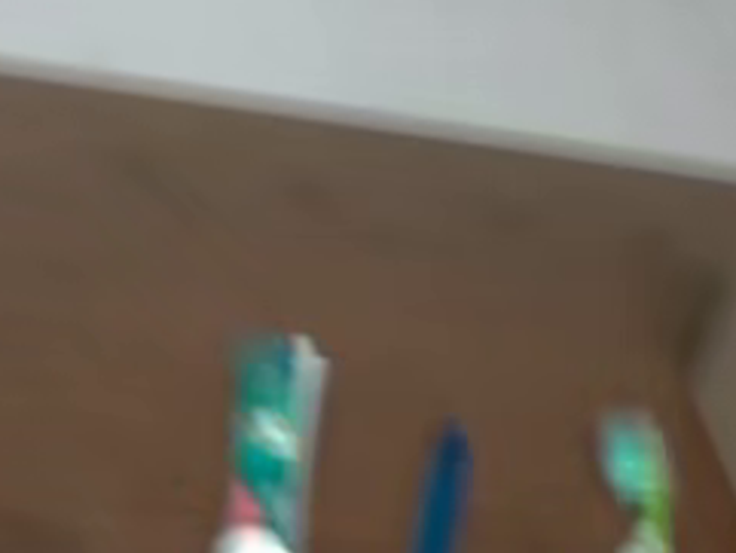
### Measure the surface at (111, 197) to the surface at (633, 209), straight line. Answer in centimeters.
29.2 centimeters.

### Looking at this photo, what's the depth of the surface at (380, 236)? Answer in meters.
0.500 meters.

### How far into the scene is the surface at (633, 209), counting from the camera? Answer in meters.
0.578 meters.

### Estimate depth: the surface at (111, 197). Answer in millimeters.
485 millimeters.

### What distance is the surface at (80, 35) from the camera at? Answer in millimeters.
587 millimeters.

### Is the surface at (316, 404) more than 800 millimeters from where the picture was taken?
No.

